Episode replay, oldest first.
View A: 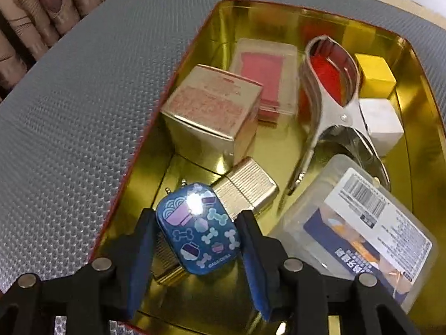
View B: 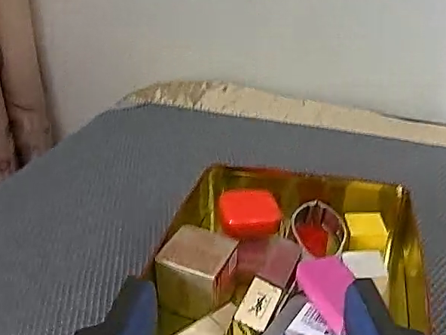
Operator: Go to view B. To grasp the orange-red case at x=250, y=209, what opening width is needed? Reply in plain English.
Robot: It measures about 0.051 metres.
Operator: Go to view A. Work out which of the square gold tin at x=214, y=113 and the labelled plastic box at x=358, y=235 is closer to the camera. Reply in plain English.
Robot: The labelled plastic box.
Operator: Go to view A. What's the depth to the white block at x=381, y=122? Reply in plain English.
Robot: Roughly 0.139 metres.
